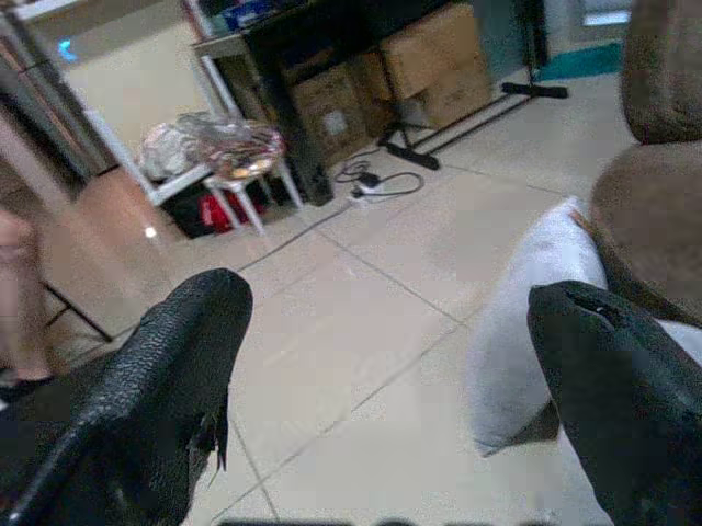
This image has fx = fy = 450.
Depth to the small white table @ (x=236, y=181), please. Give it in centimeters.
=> 166.3
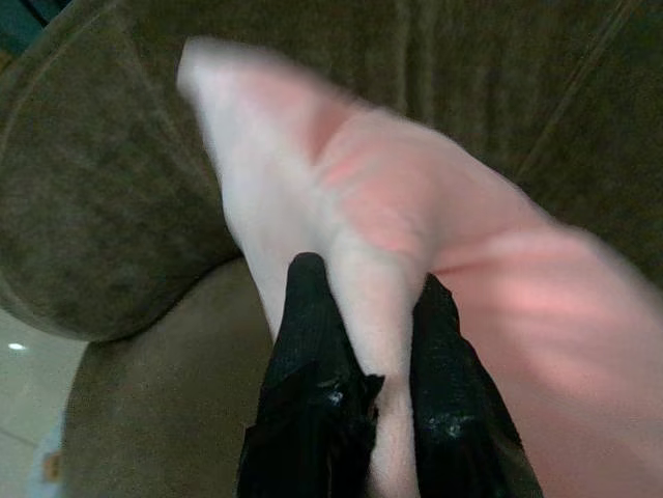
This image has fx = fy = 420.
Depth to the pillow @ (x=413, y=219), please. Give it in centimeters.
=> 7.3
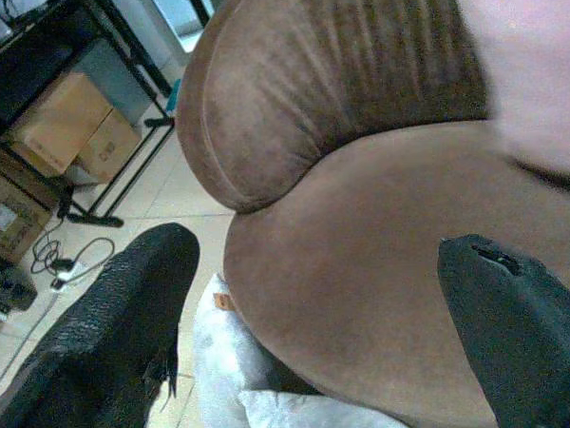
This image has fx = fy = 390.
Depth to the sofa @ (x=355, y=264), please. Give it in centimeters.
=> 56.9
